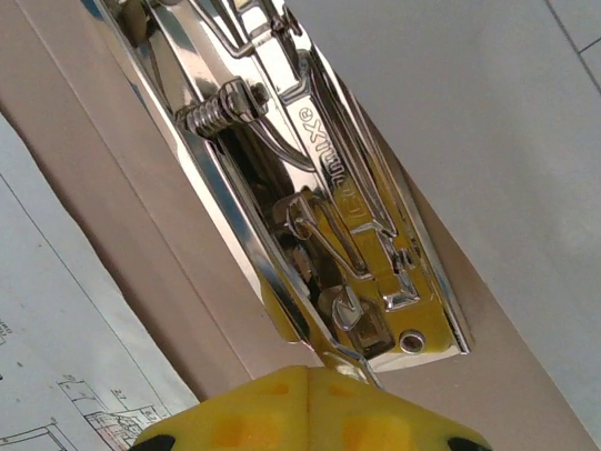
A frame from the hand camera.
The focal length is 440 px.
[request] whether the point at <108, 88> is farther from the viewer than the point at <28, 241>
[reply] No
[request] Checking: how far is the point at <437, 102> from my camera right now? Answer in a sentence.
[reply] The range from the camera to the point at <437, 102> is 2.9 inches.
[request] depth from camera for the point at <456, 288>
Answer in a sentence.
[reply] Seen from the camera, the point at <456, 288> lies at a depth of 3.6 inches.
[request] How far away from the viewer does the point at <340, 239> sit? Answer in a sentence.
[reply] The point at <340, 239> sits 3.6 inches from the camera.
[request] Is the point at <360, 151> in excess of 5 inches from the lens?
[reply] No
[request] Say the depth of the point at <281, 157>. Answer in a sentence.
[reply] The point at <281, 157> has a depth from the camera of 3.4 inches.
